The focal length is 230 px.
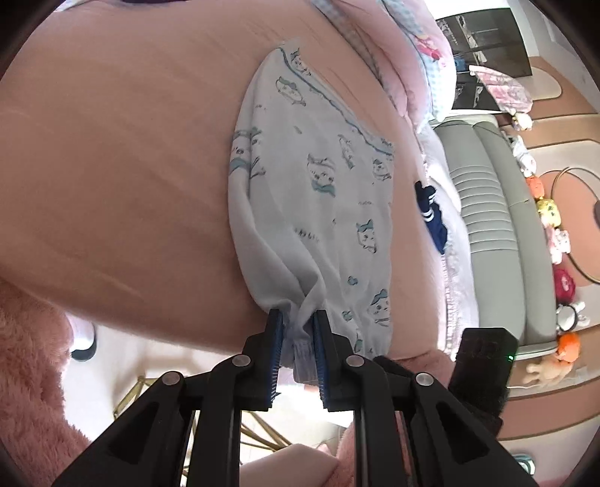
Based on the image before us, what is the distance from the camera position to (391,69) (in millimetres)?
547

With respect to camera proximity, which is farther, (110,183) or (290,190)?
(290,190)

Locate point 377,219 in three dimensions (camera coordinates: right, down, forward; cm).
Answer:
(9.2, -4.2, 25.0)

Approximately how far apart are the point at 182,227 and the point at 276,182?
0.069 metres

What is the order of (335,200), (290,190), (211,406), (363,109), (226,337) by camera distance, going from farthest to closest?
(363,109) > (335,200) > (290,190) > (226,337) > (211,406)

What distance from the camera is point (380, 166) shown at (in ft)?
0.946

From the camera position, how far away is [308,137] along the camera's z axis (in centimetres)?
19.2

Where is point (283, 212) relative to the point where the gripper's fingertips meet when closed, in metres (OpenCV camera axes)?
(-0.008, -0.063, 0.016)

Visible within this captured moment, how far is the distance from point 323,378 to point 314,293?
0.192 ft

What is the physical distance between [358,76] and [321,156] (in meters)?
0.439

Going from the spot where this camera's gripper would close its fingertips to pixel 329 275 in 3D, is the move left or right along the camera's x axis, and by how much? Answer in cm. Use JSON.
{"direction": "right", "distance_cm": 2.3}

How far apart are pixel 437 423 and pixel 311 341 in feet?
0.260

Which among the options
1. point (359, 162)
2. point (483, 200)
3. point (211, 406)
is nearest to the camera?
point (211, 406)

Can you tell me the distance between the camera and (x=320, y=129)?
0.213 metres

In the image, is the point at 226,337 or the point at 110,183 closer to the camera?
the point at 110,183

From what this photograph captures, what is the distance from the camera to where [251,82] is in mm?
161

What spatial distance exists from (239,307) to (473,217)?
1224mm

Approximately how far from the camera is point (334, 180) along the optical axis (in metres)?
0.207

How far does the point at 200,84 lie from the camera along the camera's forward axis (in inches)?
4.97

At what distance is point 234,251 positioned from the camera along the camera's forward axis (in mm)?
132

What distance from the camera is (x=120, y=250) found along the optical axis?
85mm

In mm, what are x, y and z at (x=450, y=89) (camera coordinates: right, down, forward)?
(575, -626, 553)

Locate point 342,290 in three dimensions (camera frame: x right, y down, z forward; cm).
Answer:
(3.6, 2.6, 17.6)

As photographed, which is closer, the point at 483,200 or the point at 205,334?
the point at 205,334

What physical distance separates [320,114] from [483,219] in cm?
110.5

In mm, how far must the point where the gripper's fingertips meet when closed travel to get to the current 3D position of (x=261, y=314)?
22

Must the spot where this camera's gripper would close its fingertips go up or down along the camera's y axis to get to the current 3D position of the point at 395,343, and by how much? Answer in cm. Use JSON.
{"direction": "down", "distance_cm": 8.4}
